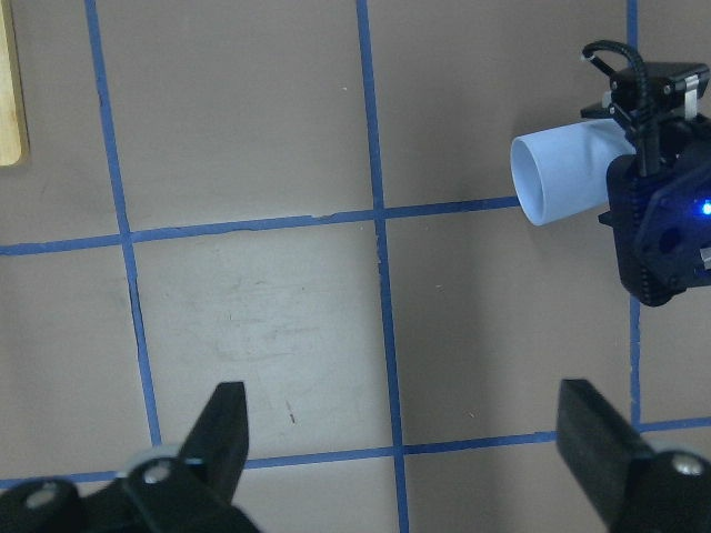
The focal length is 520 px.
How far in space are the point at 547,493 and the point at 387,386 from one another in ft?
0.658

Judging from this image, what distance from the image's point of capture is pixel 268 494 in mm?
525

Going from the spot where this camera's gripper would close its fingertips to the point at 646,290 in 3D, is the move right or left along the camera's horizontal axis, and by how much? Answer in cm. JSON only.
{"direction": "right", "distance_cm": 15.2}

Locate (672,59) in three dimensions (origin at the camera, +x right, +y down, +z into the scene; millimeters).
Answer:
(279, -186, 469)

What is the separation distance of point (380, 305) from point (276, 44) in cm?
25.6

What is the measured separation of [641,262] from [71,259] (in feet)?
1.555

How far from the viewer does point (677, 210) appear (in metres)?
0.291

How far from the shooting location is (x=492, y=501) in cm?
52.9

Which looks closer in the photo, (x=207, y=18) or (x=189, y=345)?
(x=207, y=18)

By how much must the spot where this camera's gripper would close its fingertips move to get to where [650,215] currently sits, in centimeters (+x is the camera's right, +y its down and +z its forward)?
(15.1, -6.6, 13.6)

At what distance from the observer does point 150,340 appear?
50.0 centimetres

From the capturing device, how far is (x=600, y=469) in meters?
0.117

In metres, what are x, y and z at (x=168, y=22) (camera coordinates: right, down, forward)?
(-0.173, -0.214, 0.458)

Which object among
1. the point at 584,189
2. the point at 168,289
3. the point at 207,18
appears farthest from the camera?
the point at 168,289

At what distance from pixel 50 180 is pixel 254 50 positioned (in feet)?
0.730

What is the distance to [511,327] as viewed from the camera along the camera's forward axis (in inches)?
19.80

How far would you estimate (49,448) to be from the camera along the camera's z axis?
1.690 feet

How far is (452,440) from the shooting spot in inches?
20.44

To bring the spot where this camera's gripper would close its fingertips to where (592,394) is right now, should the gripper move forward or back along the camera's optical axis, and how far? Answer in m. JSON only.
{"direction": "back", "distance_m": 0.028}

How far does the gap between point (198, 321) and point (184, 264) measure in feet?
0.183

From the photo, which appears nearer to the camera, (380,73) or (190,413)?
(380,73)

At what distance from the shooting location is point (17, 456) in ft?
1.693

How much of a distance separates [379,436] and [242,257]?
0.223 m

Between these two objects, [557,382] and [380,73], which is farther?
[557,382]

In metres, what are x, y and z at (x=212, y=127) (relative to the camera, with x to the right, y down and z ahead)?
(-0.138, -0.125, 0.471)

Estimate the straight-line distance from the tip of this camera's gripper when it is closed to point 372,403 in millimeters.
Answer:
367

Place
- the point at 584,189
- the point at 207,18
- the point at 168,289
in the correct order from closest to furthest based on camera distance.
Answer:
the point at 584,189 < the point at 207,18 < the point at 168,289
